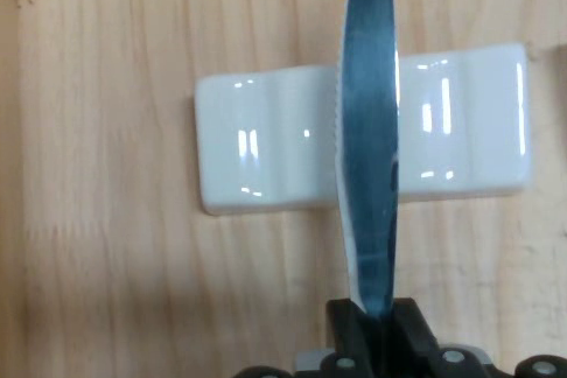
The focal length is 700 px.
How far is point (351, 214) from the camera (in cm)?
18.4
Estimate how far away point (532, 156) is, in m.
0.224
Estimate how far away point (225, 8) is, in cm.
25.1
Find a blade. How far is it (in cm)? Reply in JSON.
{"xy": [368, 82], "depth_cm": 17.5}
